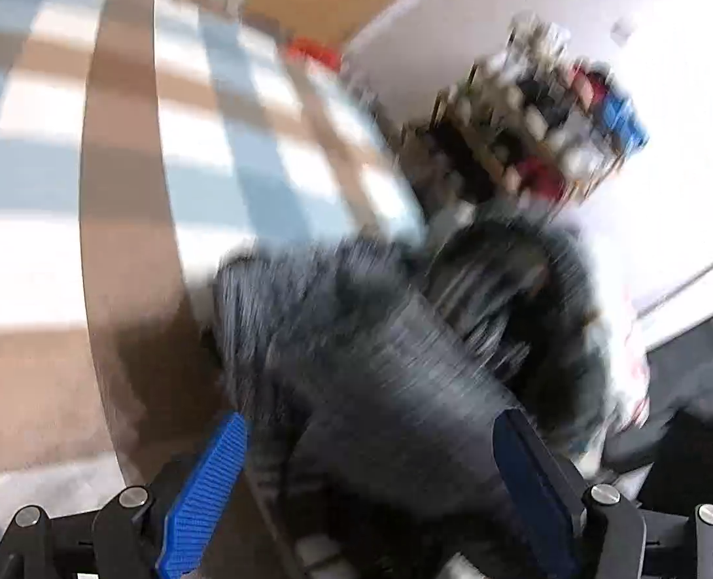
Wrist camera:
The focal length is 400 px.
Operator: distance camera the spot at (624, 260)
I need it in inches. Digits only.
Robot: 48.7
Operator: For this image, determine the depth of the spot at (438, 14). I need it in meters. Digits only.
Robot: 1.690
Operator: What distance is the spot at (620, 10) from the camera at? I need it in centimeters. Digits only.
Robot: 114.0
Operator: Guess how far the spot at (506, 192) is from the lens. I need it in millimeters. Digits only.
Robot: 1304
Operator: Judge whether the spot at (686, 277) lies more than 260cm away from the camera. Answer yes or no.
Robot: No
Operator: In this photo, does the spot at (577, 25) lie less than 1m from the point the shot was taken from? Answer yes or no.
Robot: No
